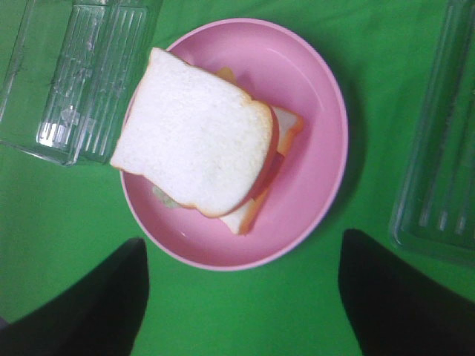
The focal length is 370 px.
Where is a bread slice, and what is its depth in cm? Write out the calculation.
Pixel: (197, 136)
Opposite edges: (168, 195), (225, 80)
Size in the image = √((225 − 168)² + (195 − 80)²) = 128 px
Real size ≈ 9.9 cm
Distance = focal length × real size ÷ size in the image = 370 × 9.9 ÷ 128 = 28.6 cm
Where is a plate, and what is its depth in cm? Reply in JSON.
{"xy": [276, 66], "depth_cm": 31.0}
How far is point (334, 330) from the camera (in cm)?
27.8
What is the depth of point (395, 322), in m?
0.083
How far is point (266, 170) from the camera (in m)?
0.273
